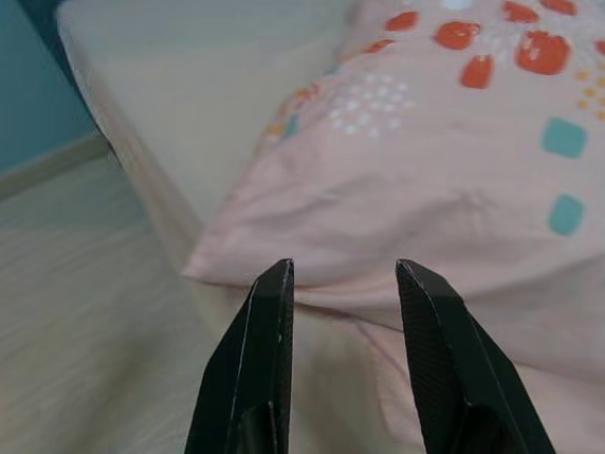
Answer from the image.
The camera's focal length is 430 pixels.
The additional distance from the camera to the spot at pixel <123, 415>, beyond the spot at pixel <343, 156>, is 0.524 meters.
In camera coordinates, the spot at pixel <573, 47> has a depth of 0.289 meters.
Comparing the spot at pixel <329, 272> with the spot at pixel <477, 229>, the object at greater depth is the spot at pixel <329, 272>.
The distance from the spot at pixel <573, 47> to the spot at pixel <123, 415> is 0.867 meters.
